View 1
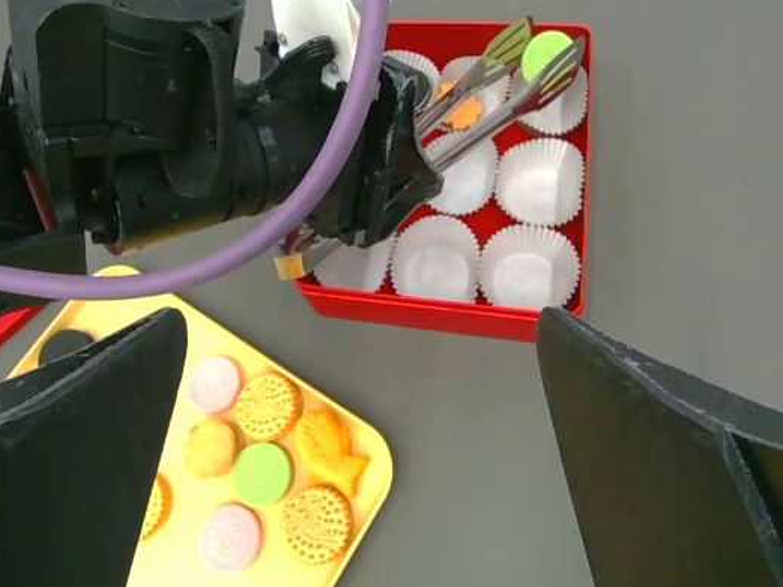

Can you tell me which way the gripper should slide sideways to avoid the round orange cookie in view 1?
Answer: right
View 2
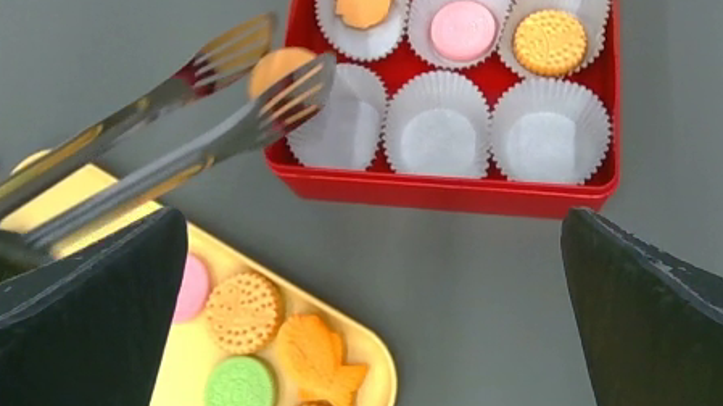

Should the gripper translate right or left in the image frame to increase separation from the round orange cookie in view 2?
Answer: left
